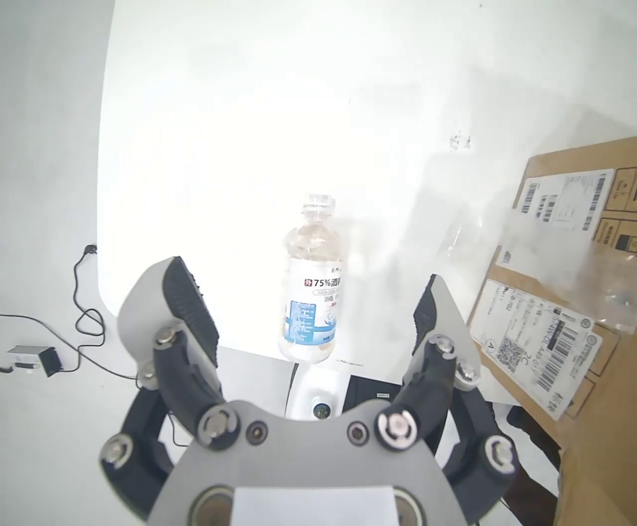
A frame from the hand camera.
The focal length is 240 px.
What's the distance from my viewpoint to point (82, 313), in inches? 40.6 inches
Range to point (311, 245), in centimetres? 23.6 centimetres
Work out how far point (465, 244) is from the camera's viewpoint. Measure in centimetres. 27.7 centimetres
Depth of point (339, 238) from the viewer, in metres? 0.272 metres
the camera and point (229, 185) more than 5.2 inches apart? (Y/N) Y
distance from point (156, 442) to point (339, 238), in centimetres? 23.4 centimetres
